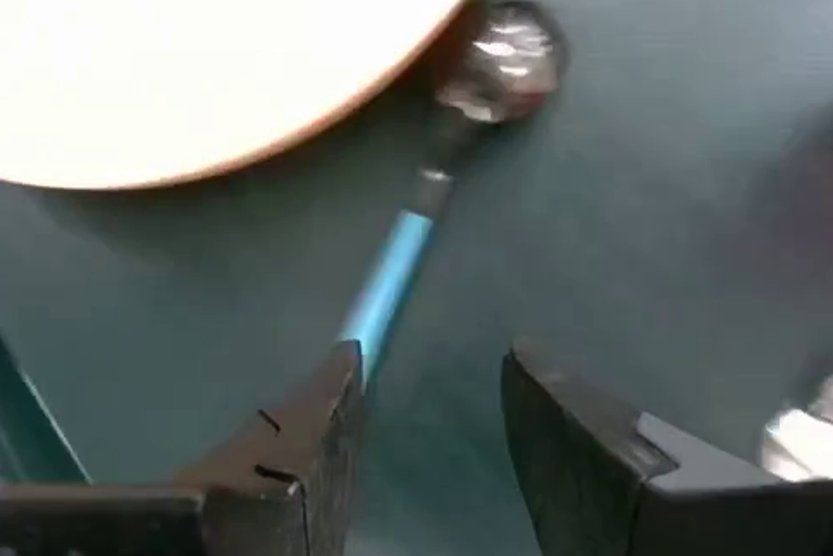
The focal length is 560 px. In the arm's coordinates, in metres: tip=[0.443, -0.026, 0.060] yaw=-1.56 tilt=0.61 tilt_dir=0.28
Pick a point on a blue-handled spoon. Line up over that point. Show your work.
Blue-handled spoon: at (393, 296)
Where the gripper would land: (462, 380)
Offset right in the image ≈ -0.018 m
Offset up in the image ≈ 0.023 m
Image right, in the arm's axes = (cos(yaw), sin(yaw)) = (cos(-1.56), sin(-1.56)) = (0.011, -1.000)
Image up, in the arm's axes = (-sin(yaw), cos(yaw)) = (1.000, 0.011)
Move = offset right × image right + offset up × image up = -0.018 × (0.011, -1.000) + 0.023 × (1.000, 0.011) = (0.023, 0.018) m
New position = tip + move = (0.443, -0.026) + (0.023, 0.018) = (0.466, -0.008) m
Length of the move = √(0.023² + 0.018²) = 0.029 m
Lined up before the move (within 0.02 m)? 0.029 ≥ 0.02, so no
